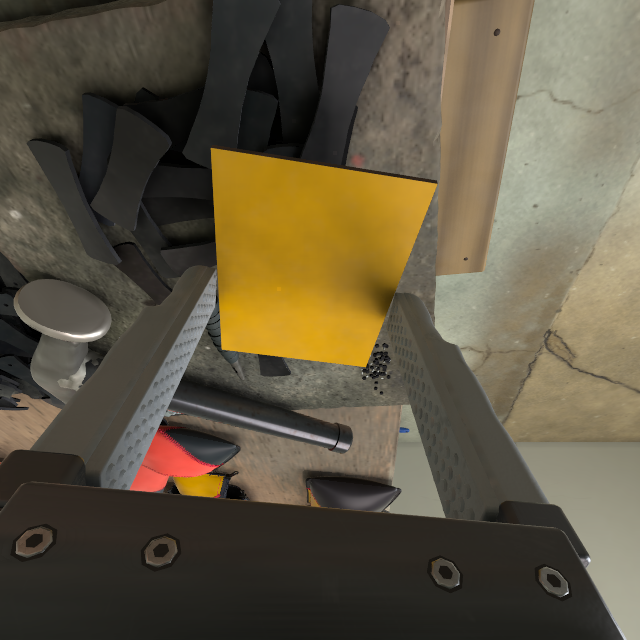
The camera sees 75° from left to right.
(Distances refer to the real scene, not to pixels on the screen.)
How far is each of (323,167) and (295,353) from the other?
0.313 feet

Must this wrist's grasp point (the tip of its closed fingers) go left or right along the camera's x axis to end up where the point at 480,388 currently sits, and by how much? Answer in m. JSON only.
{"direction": "right", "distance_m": 0.050}

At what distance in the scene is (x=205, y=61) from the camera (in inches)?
6.08

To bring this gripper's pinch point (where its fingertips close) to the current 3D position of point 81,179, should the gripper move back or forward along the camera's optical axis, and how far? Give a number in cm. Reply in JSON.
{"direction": "forward", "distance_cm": 2.0}

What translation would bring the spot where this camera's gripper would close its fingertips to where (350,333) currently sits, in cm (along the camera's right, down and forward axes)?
(2.0, 1.5, 1.7)

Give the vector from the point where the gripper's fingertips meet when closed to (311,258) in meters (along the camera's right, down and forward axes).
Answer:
(0.003, -0.014, -0.014)

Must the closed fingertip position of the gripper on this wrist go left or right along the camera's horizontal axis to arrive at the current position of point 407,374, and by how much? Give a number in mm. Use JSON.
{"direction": "right", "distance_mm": 35}

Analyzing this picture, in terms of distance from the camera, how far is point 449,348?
131mm

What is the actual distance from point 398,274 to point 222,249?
0.066 m

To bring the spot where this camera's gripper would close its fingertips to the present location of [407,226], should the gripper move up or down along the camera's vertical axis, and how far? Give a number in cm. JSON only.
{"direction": "up", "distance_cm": 2.3}

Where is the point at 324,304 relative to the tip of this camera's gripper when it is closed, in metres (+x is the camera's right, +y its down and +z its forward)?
(0.008, 0.002, 0.004)

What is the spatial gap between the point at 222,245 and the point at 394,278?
0.066 m

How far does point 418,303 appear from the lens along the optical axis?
6.23 inches

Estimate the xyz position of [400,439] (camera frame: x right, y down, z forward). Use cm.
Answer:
(37.0, 54.9, 191.4)

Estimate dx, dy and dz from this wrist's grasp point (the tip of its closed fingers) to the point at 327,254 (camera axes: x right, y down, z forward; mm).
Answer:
(9, -15, -15)

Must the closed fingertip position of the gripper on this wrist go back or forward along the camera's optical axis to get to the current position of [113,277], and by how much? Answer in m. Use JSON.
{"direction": "forward", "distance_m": 0.071}

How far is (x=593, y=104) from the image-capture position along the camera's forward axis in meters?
0.815

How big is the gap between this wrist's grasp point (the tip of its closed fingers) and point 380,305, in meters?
0.031

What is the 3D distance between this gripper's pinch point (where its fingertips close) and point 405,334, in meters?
0.045

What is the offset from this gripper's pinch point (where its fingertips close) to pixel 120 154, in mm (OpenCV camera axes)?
(-75, -58, 1)
